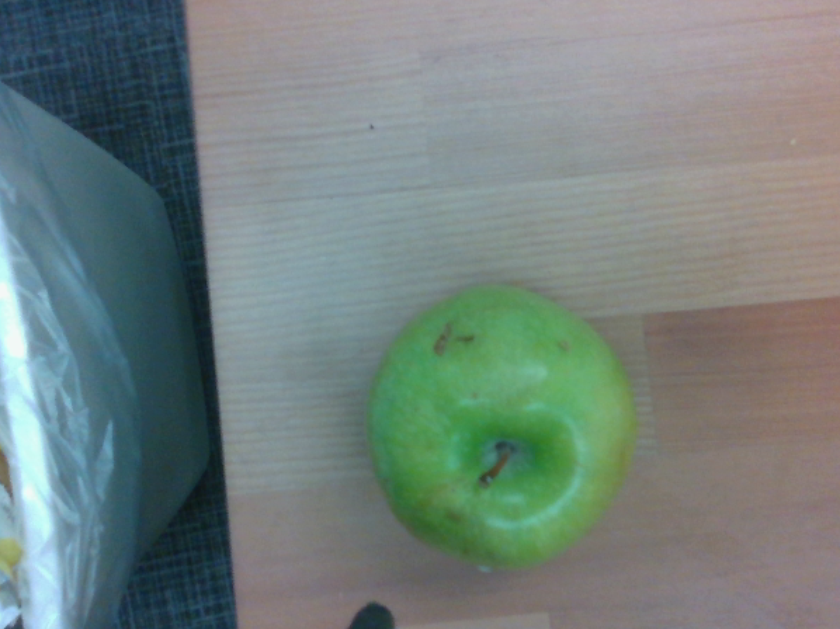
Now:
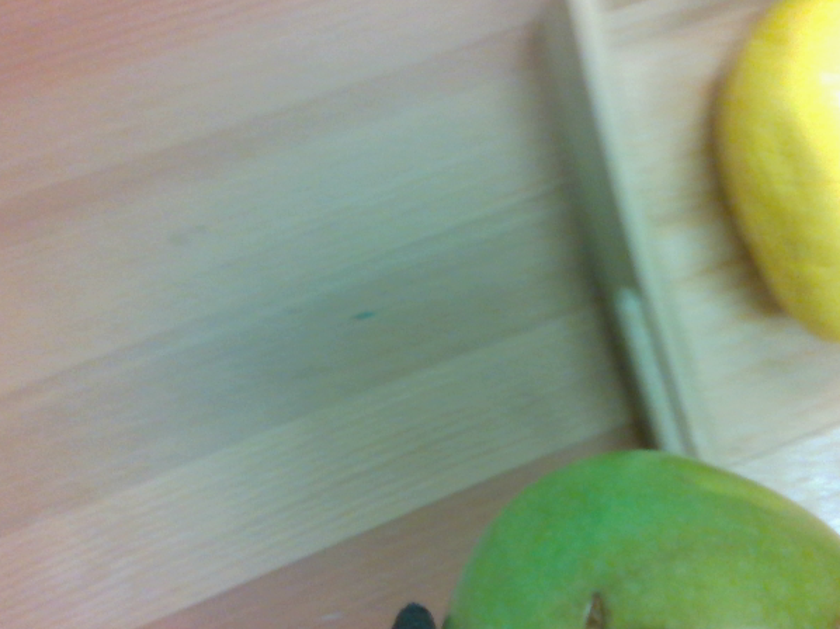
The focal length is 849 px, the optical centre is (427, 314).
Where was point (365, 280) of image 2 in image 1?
out of view
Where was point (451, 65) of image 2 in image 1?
out of view
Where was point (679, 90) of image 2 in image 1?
out of view
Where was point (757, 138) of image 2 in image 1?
out of view
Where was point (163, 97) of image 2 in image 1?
out of view
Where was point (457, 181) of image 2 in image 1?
out of view
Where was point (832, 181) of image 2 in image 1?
out of view
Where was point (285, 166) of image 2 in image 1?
out of view
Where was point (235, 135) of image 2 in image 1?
out of view
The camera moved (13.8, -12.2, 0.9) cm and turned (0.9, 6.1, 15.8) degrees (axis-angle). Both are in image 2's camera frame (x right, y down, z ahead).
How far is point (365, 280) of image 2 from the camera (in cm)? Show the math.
Match in image 1: out of view, so can't triangulate
Estimated depth ≈ 29.3 cm
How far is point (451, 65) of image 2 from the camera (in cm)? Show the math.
Match in image 1: out of view, so can't triangulate
Estimated depth ≈ 30.0 cm
